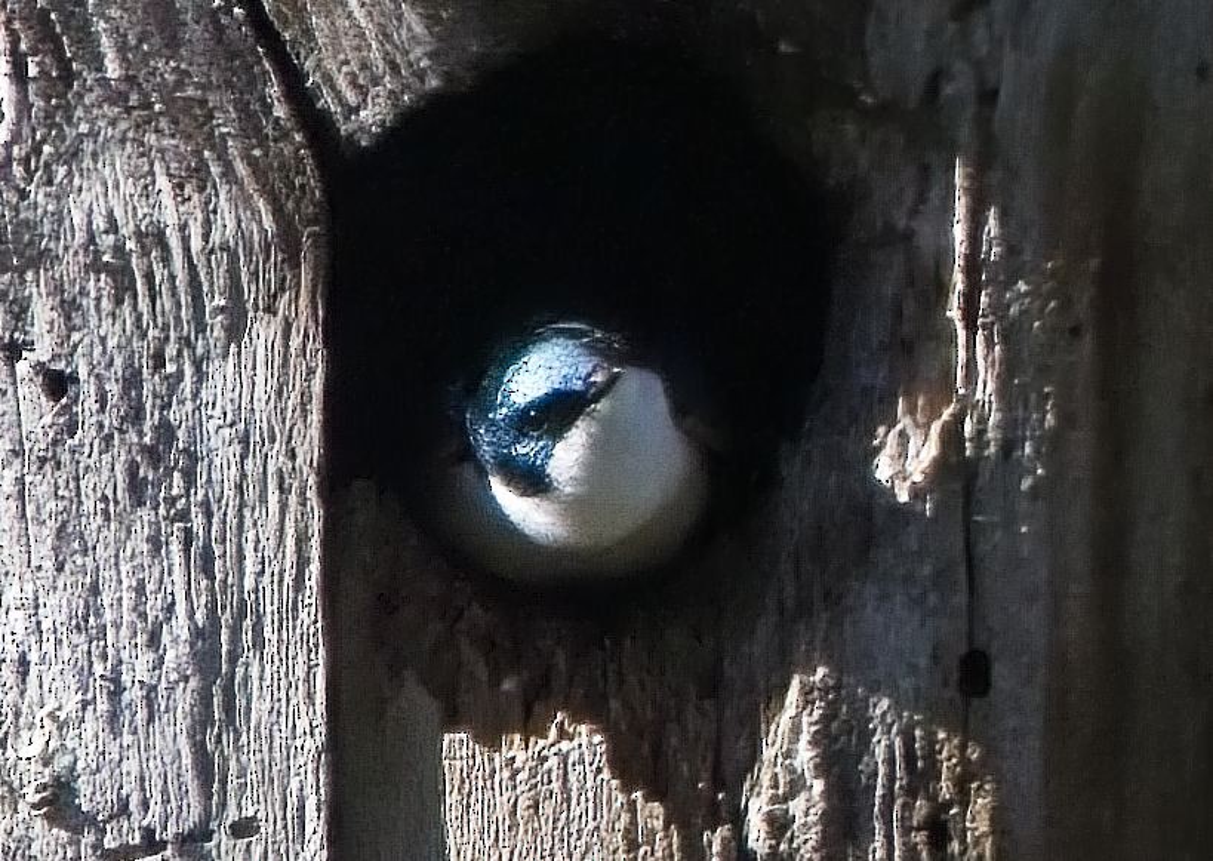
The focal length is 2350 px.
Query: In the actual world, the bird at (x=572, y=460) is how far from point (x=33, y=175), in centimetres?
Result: 5.9
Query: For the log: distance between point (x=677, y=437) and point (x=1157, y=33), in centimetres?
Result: 6.0
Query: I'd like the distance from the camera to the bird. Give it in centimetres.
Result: 23.0
